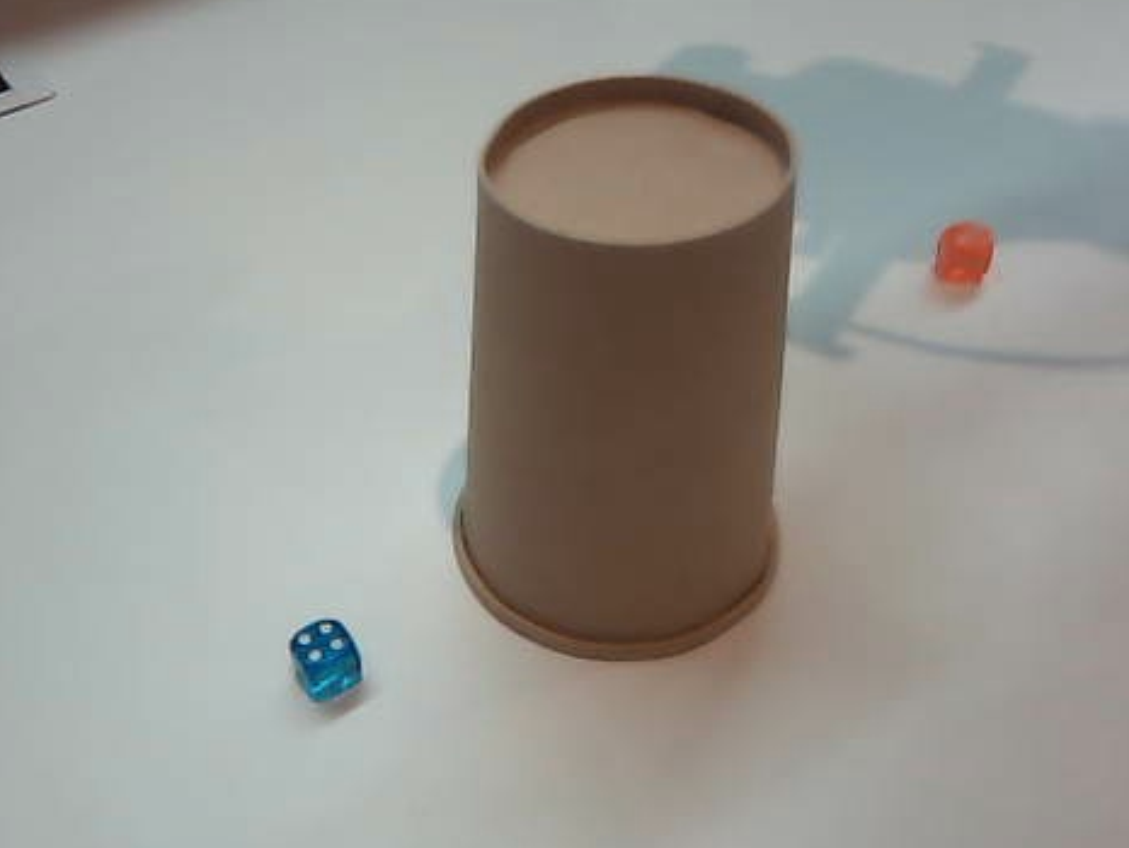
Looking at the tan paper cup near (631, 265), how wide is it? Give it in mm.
approx. 56 mm
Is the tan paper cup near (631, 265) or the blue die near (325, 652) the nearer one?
the tan paper cup
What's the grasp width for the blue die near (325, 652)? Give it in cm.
approx. 1.2 cm
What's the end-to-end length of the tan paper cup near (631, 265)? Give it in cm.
approx. 11.2 cm
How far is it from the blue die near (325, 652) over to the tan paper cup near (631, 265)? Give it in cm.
approx. 9.8 cm
